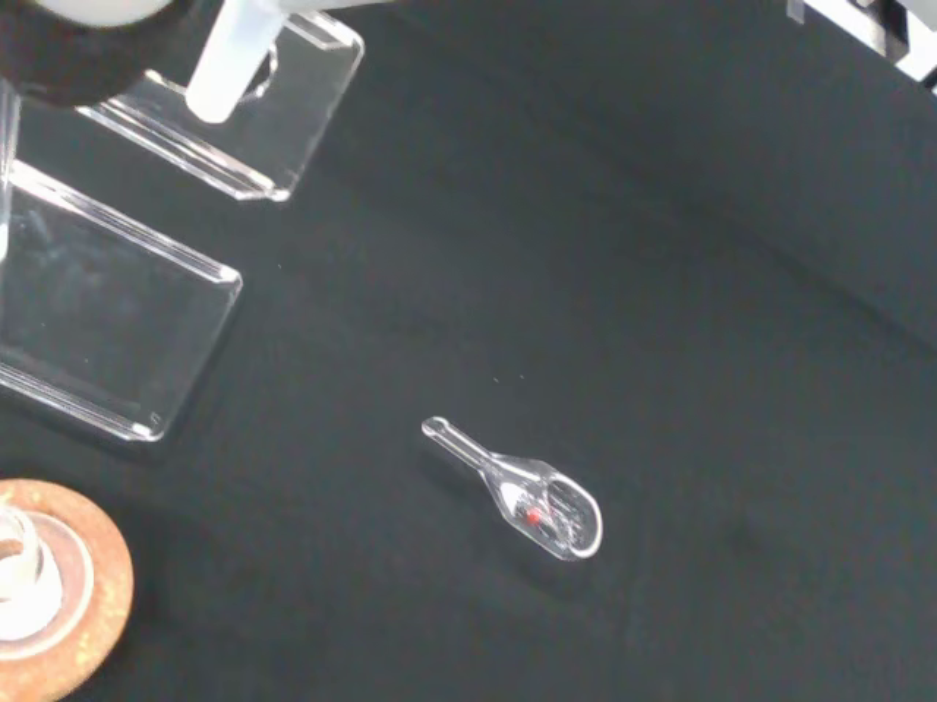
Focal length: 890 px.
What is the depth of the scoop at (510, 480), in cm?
45.9
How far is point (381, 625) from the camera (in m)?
0.404
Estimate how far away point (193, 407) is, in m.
0.406
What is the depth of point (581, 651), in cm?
44.7
